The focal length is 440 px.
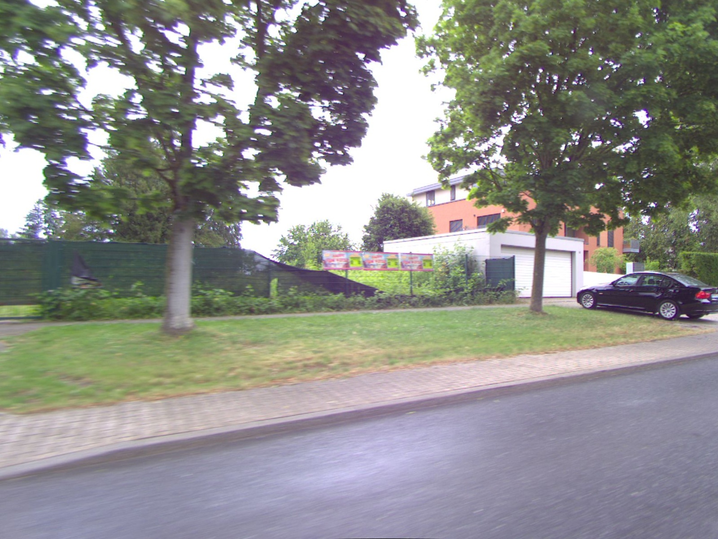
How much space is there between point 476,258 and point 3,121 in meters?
16.9

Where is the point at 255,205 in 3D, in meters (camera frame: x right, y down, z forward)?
(-1.49, -0.90, 6.58)

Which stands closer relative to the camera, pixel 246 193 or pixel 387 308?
pixel 246 193

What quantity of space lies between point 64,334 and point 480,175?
13149mm

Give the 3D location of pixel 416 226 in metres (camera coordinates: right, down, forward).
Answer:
(3.61, -2.58, 27.23)

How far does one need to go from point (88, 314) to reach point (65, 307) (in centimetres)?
81

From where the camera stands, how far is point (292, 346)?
7533mm

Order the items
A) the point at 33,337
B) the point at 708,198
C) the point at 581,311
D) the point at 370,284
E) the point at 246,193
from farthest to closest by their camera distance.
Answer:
the point at 708,198 → the point at 370,284 → the point at 581,311 → the point at 33,337 → the point at 246,193

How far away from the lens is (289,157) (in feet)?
25.4

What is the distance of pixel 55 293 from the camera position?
10.8 meters

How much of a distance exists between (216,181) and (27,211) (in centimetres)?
7596

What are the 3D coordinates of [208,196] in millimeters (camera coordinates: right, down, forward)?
(-2486, -1162, 7579)

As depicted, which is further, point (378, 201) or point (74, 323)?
point (378, 201)

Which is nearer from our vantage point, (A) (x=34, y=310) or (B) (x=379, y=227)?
(A) (x=34, y=310)

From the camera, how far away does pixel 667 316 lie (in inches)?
458

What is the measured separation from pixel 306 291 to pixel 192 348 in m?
7.01

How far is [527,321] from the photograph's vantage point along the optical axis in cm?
1066

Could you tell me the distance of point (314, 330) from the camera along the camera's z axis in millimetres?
8740

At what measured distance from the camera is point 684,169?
1135cm

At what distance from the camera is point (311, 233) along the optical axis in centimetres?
5739

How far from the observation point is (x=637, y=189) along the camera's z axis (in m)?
12.1

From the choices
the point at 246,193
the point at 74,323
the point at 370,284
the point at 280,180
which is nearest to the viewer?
the point at 246,193

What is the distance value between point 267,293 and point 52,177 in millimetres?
7253
